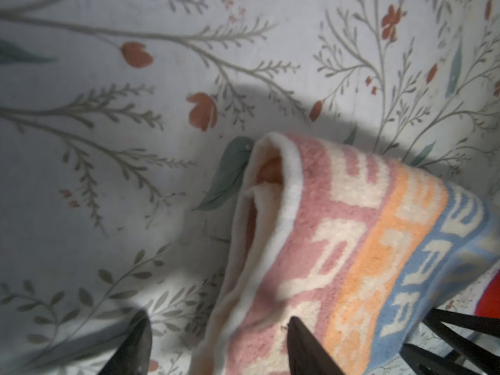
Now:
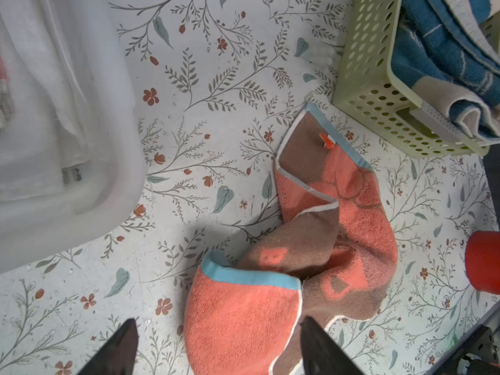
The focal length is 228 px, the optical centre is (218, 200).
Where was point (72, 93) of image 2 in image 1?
out of view
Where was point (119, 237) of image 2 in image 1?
out of view
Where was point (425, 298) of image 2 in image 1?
hidden
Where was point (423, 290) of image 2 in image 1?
hidden
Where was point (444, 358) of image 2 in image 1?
out of view
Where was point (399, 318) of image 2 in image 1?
hidden
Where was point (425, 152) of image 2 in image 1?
out of view
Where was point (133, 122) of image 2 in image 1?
out of view
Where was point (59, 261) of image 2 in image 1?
out of view
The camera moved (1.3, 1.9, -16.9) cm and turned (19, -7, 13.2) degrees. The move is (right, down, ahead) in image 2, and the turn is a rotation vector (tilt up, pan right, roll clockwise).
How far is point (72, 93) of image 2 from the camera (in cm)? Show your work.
In image 1: out of view, so can't triangulate
Depth by eye ≈ 14.9 cm
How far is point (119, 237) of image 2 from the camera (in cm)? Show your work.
In image 1: out of view, so can't triangulate
Depth by eye ≈ 21.8 cm
